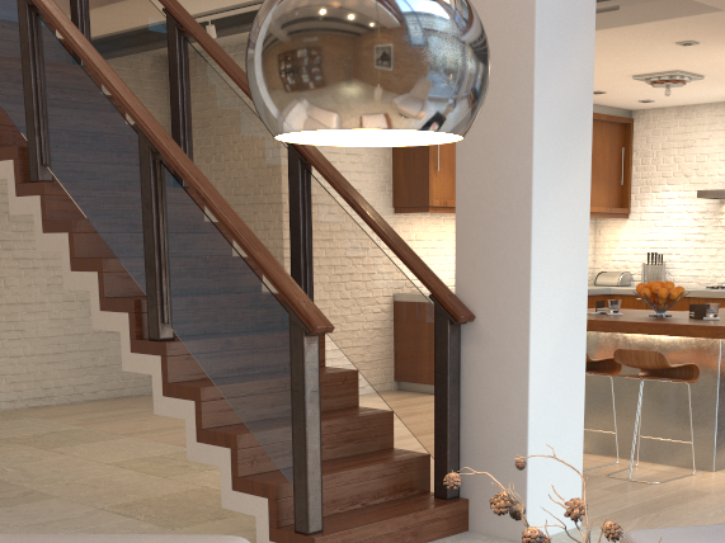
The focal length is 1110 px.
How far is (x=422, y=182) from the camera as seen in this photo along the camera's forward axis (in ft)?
33.6

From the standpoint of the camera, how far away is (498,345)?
5.08 meters

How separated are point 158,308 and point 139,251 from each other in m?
0.32

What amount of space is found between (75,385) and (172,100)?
161 inches

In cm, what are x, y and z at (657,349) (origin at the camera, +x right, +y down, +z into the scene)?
(183, 48, 684)

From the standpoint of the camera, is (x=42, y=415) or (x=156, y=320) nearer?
(x=156, y=320)

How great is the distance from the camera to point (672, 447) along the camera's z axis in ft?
22.2

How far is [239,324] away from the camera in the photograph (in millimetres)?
4895

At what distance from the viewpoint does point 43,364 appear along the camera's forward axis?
9719 mm

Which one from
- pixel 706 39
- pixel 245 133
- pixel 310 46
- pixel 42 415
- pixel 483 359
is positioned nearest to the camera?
pixel 310 46

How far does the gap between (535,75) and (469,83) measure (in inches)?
142

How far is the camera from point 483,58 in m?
1.46

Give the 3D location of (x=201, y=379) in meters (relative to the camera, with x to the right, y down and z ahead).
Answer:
(-0.77, 0.52, 5.35)

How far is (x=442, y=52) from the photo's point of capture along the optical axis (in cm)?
140

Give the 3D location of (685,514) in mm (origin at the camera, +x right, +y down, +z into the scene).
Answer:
(1653, 1228, 5485)

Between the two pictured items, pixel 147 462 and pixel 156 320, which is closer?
pixel 156 320

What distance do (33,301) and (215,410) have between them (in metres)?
5.06

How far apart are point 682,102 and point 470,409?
7561 millimetres

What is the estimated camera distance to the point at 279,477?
4.86 m

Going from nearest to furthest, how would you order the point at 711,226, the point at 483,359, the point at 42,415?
the point at 483,359, the point at 42,415, the point at 711,226

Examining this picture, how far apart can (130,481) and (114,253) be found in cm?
161

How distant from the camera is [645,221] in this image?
12381 millimetres

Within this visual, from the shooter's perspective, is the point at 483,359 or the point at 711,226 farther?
the point at 711,226
